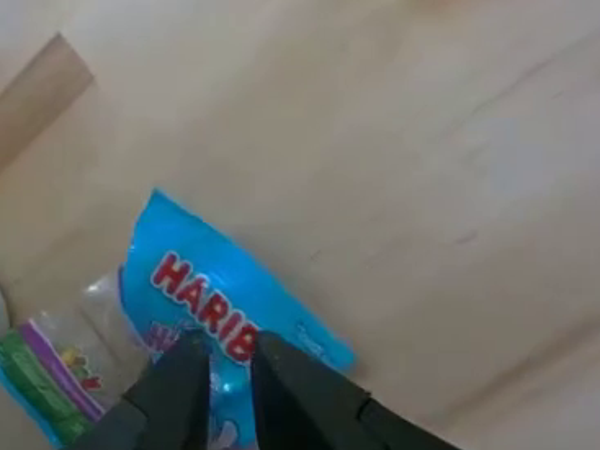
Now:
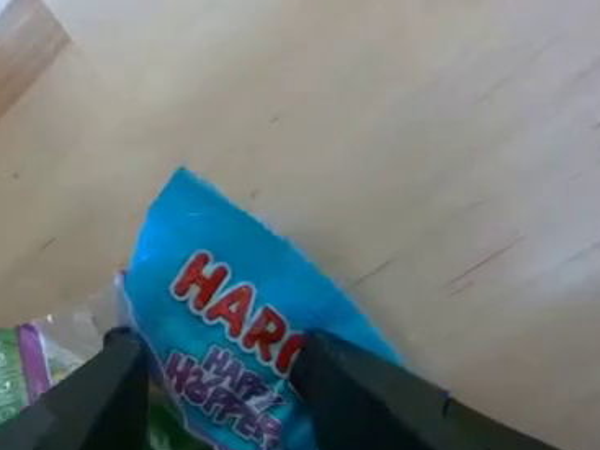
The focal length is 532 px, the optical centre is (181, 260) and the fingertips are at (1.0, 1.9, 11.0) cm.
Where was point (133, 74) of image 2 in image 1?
[144, 108]
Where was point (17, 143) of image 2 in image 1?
[49, 155]
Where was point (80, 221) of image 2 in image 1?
[98, 217]
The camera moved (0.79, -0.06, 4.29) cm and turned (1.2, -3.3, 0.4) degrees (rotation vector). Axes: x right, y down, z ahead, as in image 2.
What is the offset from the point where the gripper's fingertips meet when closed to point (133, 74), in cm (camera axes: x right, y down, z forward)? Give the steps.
Same point in image 1: (144, 108)
Lens distortion: small
Without the rotation = (144, 108) rotated by (-1.2, 3.3, -0.4) degrees = (174, 120)
Shift in y = 120 - 74 = 46 px
Pixels from centre = 120 - 260 = -140 px
Depth = (focal length × move down - pixels from centre × move ahead) / shift = (532 × (-0.06) - (-140) × 4.29) / 46 = (-31.92 - (-600.6)) / 46 = 568.68 / 46 = 12.4 cm
Right of the camera = (x - centre x) × depth / focal length = (133 - 181) × 12.4 / 532 = -1.1 cm
Down from the camera = (y - centre y) × depth / focal length = (74 - 260) × 12.4 / 532 = -4.3 cm
Offset = (right, down, depth) - fingertips = (-1.1, -4.3, 12.4) - (1.0, 1.9, 11.0) = (-2.1, -6.2, 1.4) cm
If I closed now, would that point be between the fingertips? no
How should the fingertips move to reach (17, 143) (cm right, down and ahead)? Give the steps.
Same point in image 1: (49, 155)
Lens distortion: small
Without the rotation = (49, 155) rotated by (-1.2, 3.3, -0.4) degrees = (81, 169)
Shift in x = 81 - 17 = 64 px
Pixels from centre = 81 - 181 = -100 px
Depth = (focal length × move right - pixels from centre × move ahead) / shift = (532 × 0.79 - (-100) × 4.29) / 64 = (420.28 - (-429)) / 64 = 849.28 / 64 = 13.3 cm
Right of the camera = (x - centre x) × depth / focal length = (17 - 181) × 13.3 / 532 = -4.1 cm
Down from the camera = (y - centre y) × depth / focal length = (143 - 260) × 13.3 / 532 = -2.9 cm
Offset = (right, down, depth) - fingertips = (-4.1, -2.9, 13.3) - (1.0, 1.9, 11.0) = (-5.1, -4.8, 2.3) cm
If I closed now, would that point be between the fingertips? no
